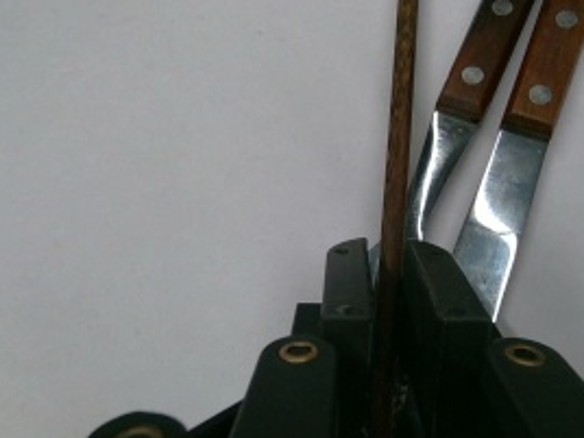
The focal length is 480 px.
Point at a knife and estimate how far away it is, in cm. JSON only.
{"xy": [493, 225], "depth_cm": 11.7}
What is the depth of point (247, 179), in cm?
13.0
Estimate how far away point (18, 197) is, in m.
0.135
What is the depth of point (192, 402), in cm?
10.8
